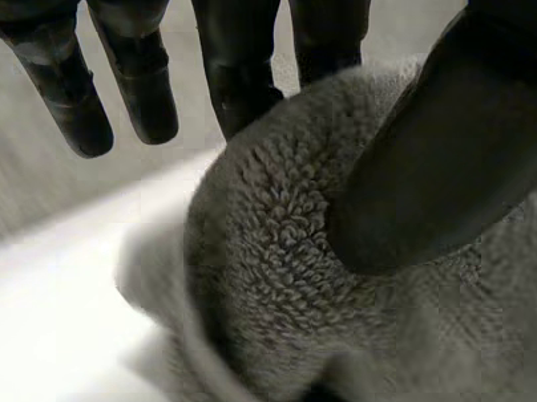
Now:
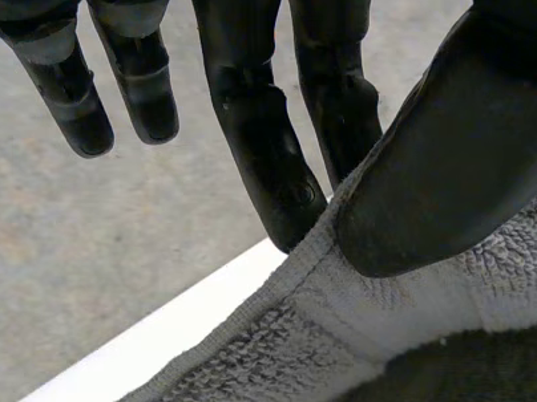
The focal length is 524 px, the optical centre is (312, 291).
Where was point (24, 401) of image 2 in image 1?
out of view
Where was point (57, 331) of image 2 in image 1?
out of view
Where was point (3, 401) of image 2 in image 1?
out of view
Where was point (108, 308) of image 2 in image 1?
out of view
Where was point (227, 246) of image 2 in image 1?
out of view
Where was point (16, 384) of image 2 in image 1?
out of view
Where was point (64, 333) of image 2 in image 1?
out of view
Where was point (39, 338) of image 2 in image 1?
out of view
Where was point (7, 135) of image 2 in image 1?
out of view
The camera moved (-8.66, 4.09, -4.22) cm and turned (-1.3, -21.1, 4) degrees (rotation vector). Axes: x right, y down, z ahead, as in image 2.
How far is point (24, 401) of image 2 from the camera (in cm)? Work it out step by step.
In image 1: out of view, so can't triangulate
Depth ≈ 59.3 cm
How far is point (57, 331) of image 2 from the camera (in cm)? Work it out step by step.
In image 1: out of view, so can't triangulate
Depth ≈ 61.6 cm
